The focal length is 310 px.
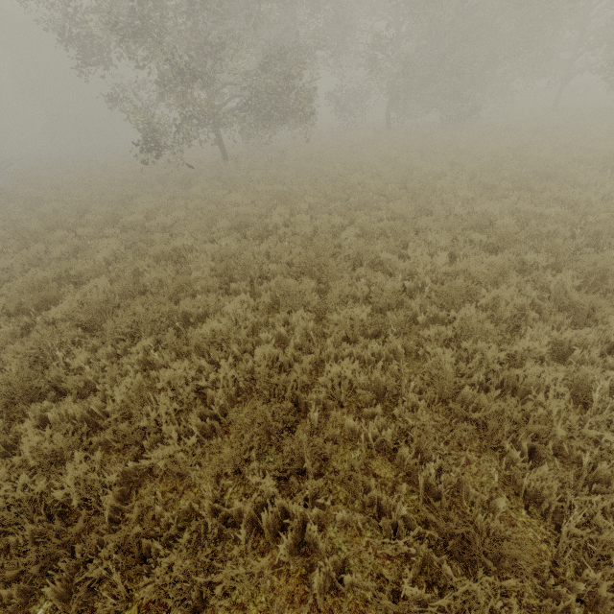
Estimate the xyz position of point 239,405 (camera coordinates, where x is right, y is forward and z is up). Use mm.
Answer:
(-934, 4238, -1358)

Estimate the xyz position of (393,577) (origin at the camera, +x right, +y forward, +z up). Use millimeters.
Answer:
(698, 2469, -2172)

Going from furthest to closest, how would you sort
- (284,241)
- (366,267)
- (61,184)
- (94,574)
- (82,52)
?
1. (61,184)
2. (82,52)
3. (284,241)
4. (366,267)
5. (94,574)

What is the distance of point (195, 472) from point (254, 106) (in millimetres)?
18225

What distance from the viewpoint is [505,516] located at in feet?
9.36

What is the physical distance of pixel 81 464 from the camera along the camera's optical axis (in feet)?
10.2

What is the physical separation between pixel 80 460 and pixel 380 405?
3446 millimetres

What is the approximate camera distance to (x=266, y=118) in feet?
55.9

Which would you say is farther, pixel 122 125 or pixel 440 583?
pixel 122 125

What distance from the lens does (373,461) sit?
11.2 ft

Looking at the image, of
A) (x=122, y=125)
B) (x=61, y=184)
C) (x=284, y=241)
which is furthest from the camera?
(x=122, y=125)

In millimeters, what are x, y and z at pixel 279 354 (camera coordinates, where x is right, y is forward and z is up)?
(-374, 4195, -649)

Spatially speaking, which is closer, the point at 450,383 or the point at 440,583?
the point at 440,583

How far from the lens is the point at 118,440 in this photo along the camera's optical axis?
3918mm

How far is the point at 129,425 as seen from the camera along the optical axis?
12.2 ft

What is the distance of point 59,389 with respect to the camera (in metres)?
4.70

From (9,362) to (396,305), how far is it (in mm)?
6747

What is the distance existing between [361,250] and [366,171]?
31.1 ft

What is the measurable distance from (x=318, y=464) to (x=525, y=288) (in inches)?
188

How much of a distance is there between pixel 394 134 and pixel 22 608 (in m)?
26.6

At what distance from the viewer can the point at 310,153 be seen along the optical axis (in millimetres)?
19828

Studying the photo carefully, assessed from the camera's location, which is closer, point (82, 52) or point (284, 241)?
point (284, 241)

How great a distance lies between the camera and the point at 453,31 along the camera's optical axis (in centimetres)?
1839
